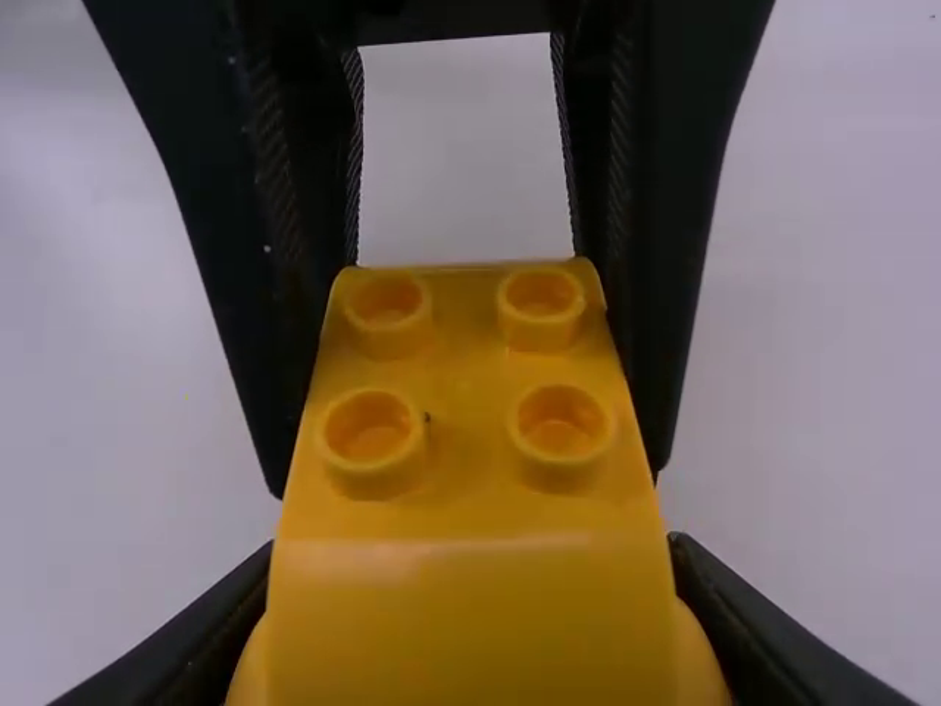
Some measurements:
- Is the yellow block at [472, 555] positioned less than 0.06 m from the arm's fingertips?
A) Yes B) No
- A)
